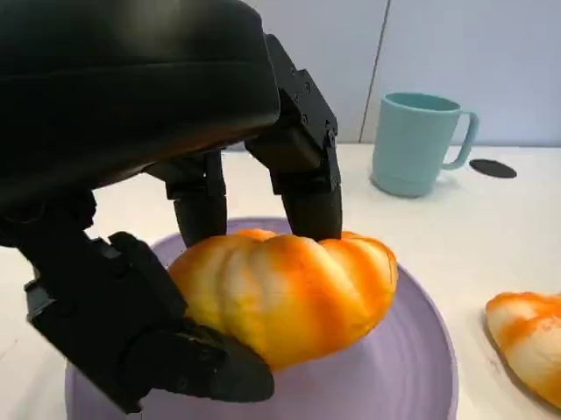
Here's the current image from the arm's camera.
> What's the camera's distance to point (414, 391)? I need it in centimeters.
17.7 centimeters
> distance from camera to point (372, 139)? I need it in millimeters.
492 millimeters
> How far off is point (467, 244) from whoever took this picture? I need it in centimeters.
30.5 centimeters
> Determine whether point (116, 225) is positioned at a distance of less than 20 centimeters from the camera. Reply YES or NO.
NO
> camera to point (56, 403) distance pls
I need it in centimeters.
17.3 centimeters
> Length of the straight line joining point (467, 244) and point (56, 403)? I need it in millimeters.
316 millimeters
